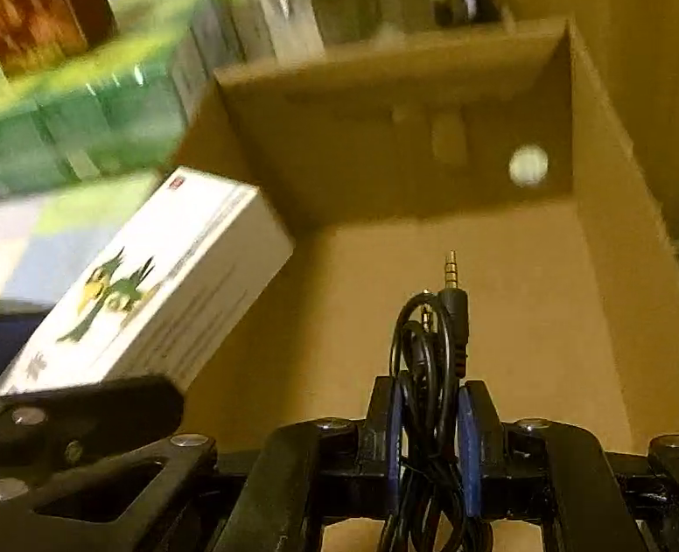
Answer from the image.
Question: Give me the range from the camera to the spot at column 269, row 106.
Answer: 37.6 cm

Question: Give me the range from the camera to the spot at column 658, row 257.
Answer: 20.9 cm

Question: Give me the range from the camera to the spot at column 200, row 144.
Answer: 34.9 cm

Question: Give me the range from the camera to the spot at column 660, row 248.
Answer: 20.3 cm

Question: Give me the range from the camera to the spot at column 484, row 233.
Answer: 40.8 cm

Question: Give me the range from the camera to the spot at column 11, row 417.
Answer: 12.3 cm

